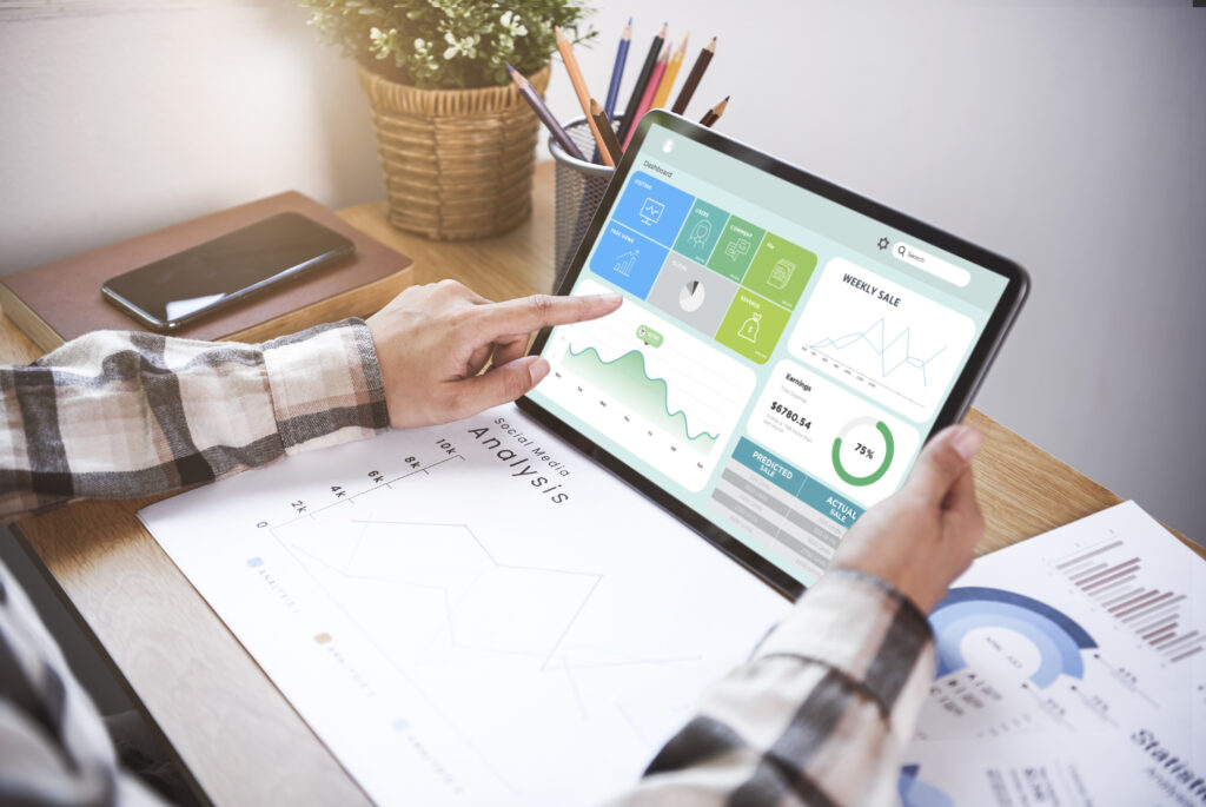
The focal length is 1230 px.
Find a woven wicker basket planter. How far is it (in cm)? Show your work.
Pixel: (454, 156)
Edge pixels: (357, 68), (531, 202)
Apparent size = sqrt((531 - 357)^2 + (202 - 68)^2) = 220 px
True size ≈ 15.2 cm
Distance from the camera = focal length * true size / apparent size = 1230 * 15.2 / 220 = 85.0 cm
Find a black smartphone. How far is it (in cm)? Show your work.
Pixel: (223, 271)
Edge pixels: (107, 301), (342, 236)
Apparent size = sqrt((342 - 107)^2 + (301 - 236)^2) = 244 px
True size ≈ 15.2 cm
Distance from the camera = focal length * true size / apparent size = 1230 * 15.2 / 244 = 76.6 cm
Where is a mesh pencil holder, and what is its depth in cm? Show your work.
Pixel: (575, 193)
Edge pixels: (560, 288), (585, 118)
Apparent size = sqrt((585 - 560)^2 + (288 - 118)^2) = 172 px
True size ≈ 10.6 cm
Distance from the camera = focal length * true size / apparent size = 1230 * 10.6 / 172 = 75.8 cm
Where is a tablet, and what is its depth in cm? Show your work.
Pixel: (766, 346)
Edge pixels: (560, 289), (968, 401)
Apparent size = sqrt((968 - 560)^2 + (401 - 289)^2) = 423 px
True size ≈ 21.5 cm
Distance from the camera = focal length * true size / apparent size = 1230 * 21.5 / 423 = 62.5 cm
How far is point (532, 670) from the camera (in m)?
0.552
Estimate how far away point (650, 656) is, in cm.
56.1
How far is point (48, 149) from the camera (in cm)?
81.4
